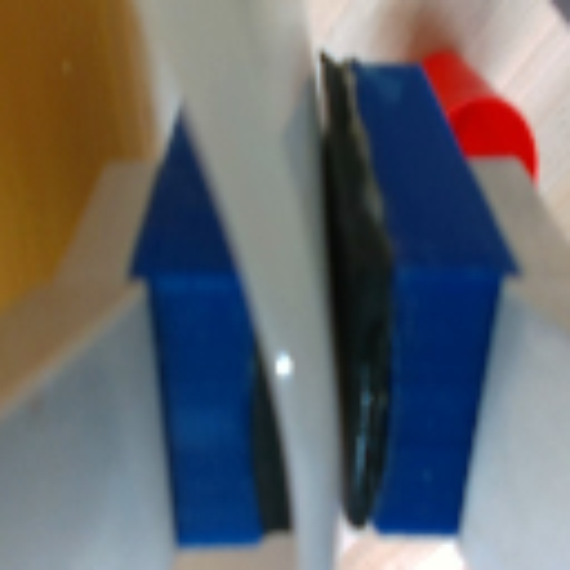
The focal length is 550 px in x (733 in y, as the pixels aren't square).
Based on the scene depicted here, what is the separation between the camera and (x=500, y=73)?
0.368 meters

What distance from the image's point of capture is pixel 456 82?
12.56 inches

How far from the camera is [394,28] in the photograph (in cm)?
35.2

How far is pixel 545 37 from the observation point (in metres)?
0.358

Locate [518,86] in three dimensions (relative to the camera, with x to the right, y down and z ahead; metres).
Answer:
(0.156, -0.099, 0.371)

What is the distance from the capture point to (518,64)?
0.365 metres

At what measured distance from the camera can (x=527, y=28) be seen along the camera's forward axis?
0.356 m

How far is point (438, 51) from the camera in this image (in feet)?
1.182

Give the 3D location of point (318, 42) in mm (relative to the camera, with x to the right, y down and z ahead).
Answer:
(21, -116, 354)

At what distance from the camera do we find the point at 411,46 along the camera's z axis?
0.357 meters

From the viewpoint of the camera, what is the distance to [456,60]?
0.351 m

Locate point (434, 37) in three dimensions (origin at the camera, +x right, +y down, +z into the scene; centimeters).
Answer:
(9.5, -11.8, 35.6)
